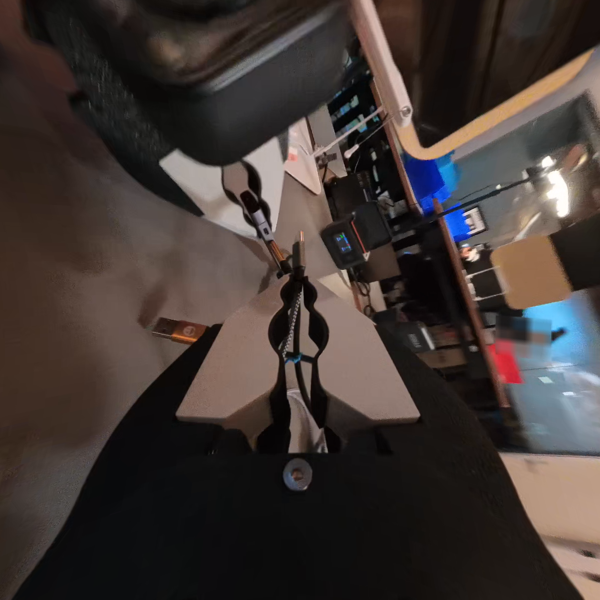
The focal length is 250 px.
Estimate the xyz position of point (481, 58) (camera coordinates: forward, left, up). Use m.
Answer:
(0.325, -0.234, 0.311)

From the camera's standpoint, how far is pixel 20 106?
0.139 m

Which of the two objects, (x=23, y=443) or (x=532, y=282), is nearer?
(x=23, y=443)

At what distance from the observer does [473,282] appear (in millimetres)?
1441

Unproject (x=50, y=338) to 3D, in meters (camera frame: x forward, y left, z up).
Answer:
(0.122, 0.121, -0.019)

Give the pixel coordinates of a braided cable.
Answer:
[294, 316]

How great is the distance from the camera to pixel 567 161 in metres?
2.793

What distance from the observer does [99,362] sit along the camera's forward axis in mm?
134

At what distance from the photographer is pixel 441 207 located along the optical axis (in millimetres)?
1469

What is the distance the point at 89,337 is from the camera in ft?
0.440

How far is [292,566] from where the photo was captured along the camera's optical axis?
3.9cm

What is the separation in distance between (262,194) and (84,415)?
15.9 cm

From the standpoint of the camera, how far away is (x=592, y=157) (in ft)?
8.862

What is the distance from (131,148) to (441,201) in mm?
2001

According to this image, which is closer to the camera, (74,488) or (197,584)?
(197,584)

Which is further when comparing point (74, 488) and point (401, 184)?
point (401, 184)

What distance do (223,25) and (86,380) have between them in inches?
6.14

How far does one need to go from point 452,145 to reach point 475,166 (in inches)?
149.66

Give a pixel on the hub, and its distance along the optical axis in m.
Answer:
(258, 216), 0.176 m

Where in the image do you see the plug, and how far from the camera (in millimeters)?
(276, 251), 201 millimeters
